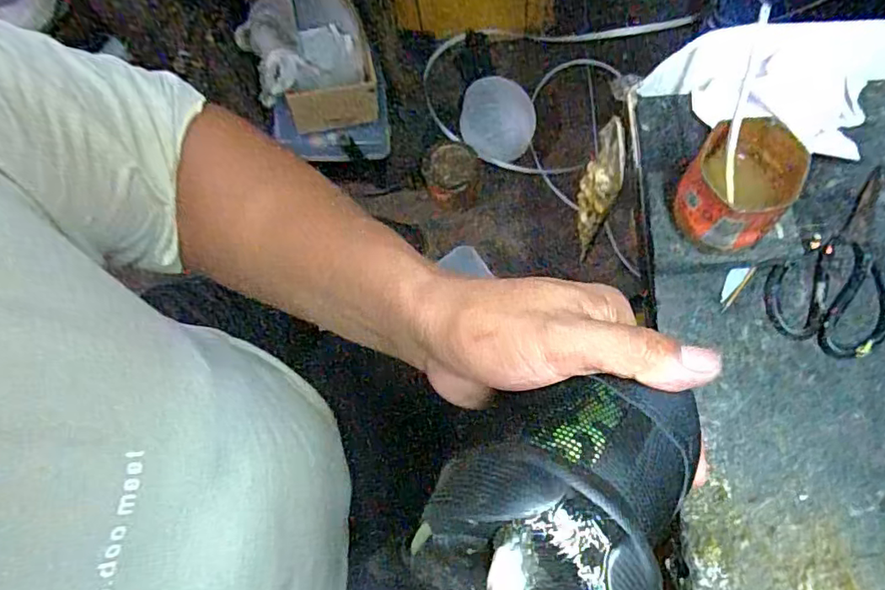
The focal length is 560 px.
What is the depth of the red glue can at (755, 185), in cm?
43.8
